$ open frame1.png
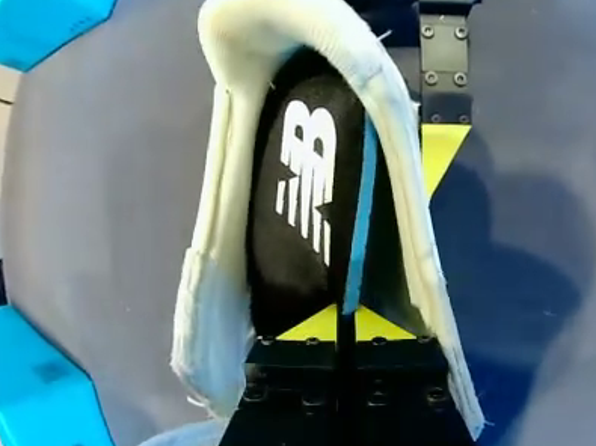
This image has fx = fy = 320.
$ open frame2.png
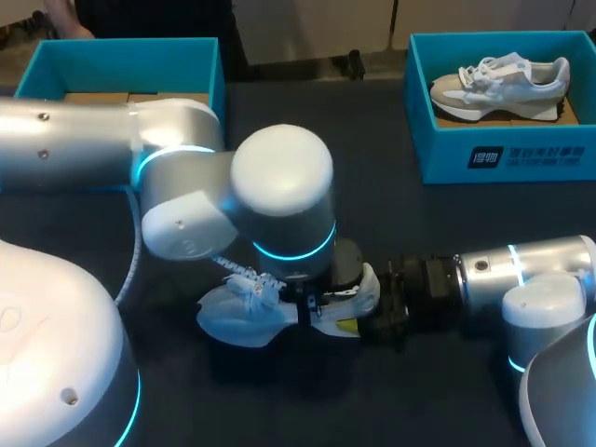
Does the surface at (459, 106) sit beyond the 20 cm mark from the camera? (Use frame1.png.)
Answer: Nope
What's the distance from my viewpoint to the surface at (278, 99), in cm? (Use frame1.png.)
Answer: Roughly 10.8 cm
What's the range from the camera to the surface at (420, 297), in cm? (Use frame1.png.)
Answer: Roughly 9.0 cm
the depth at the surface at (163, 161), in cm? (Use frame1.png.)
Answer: Roughly 22.4 cm
